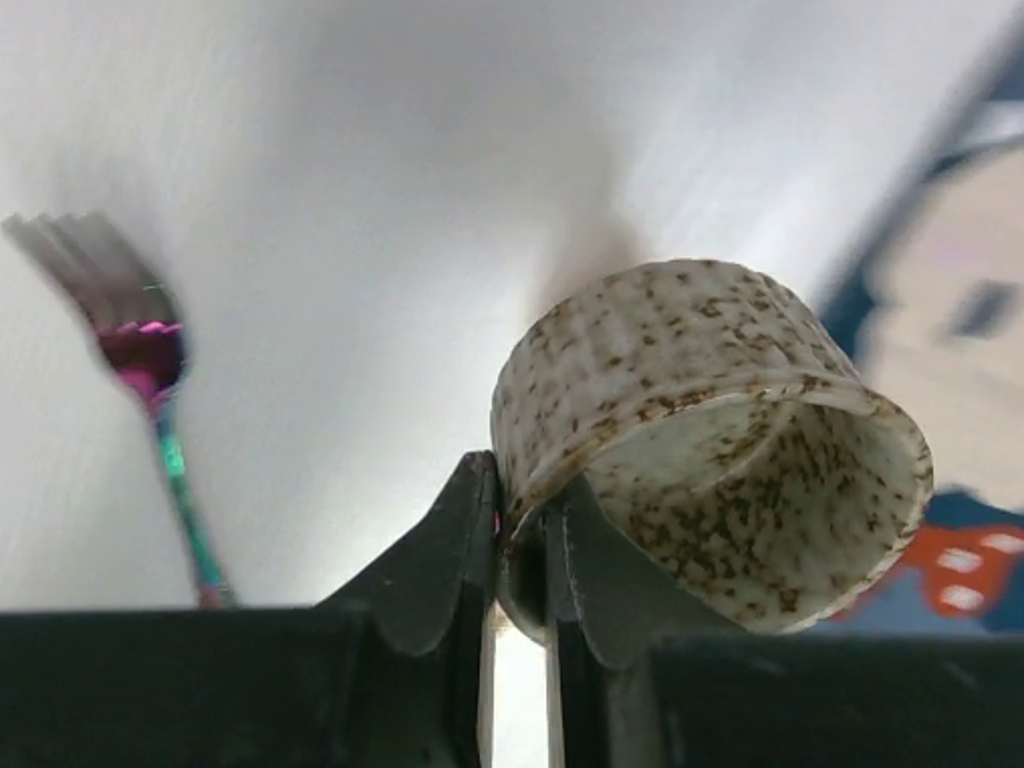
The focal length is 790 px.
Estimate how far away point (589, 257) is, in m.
0.231
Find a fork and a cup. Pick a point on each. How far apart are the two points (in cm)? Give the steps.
Fork: pixel (123, 299), depth ≈ 22.4 cm
Cup: pixel (728, 438), depth ≈ 15.8 cm
Gap in the image plane ≈ 15.8 cm
Depth gap = 22.4 − 15.8 = 6.6 cm
Distance = √(gap in the image plane² + depth gap²) = √(15.8² + 6.6²) = 17.1 cm
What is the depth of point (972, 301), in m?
0.249
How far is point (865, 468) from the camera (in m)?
0.137
